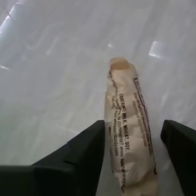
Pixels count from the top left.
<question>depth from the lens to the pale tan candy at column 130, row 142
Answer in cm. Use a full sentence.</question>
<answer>The pale tan candy at column 130, row 142 has a depth from the camera of 8 centimetres.</answer>
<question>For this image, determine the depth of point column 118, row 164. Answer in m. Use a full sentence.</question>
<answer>Measured from the camera, point column 118, row 164 is 0.08 metres away.</answer>
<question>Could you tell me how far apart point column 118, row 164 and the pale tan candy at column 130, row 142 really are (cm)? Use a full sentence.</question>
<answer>The real-world distance between point column 118, row 164 and the pale tan candy at column 130, row 142 is approximately 1 centimetre.</answer>
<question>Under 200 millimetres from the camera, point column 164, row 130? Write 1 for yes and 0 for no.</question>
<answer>1</answer>
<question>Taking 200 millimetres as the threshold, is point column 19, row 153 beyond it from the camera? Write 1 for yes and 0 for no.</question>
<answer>0</answer>
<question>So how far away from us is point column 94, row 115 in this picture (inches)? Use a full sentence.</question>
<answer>In camera coordinates, point column 94, row 115 has a depth of 5 inches.</answer>
